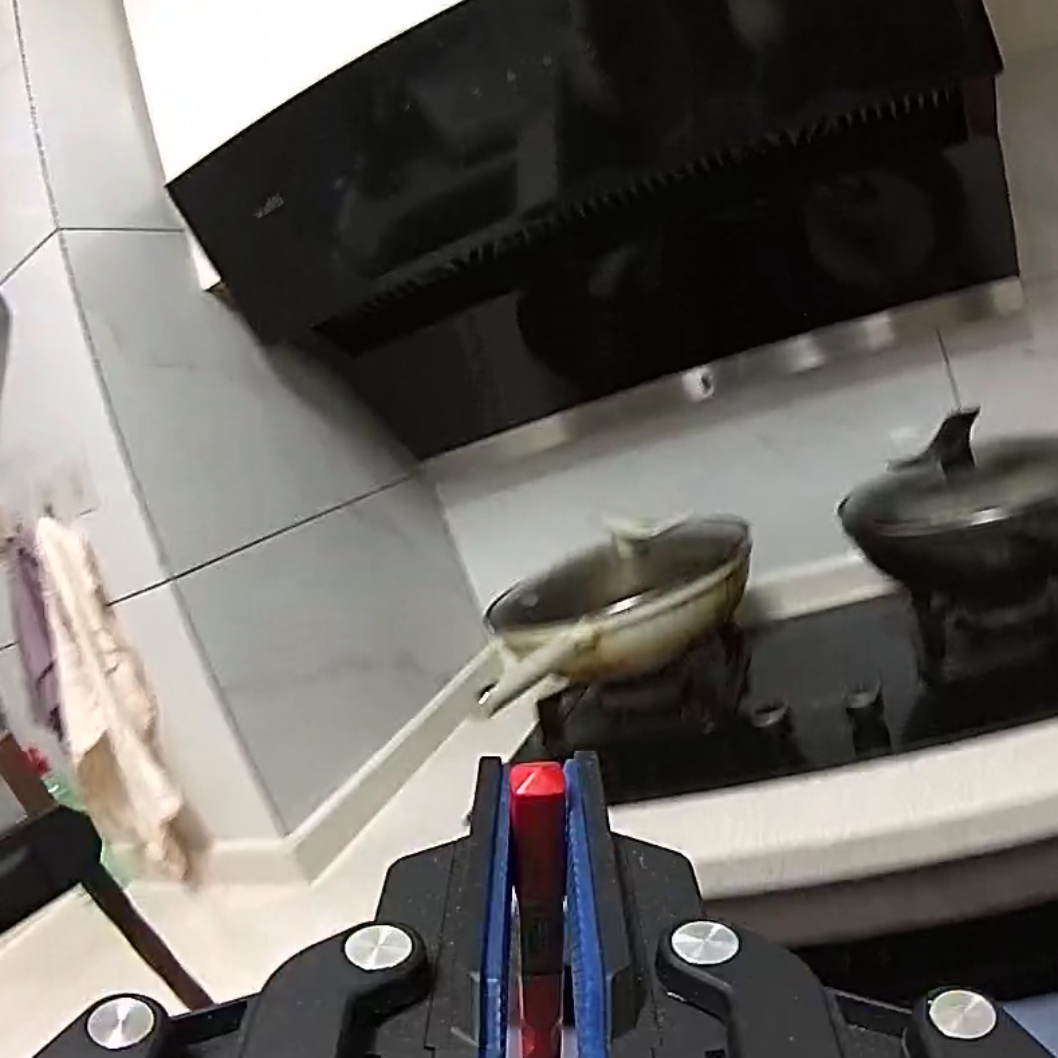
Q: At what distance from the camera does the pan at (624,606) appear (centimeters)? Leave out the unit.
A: 83.9
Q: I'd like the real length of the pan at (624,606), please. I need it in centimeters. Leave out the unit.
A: 28.0
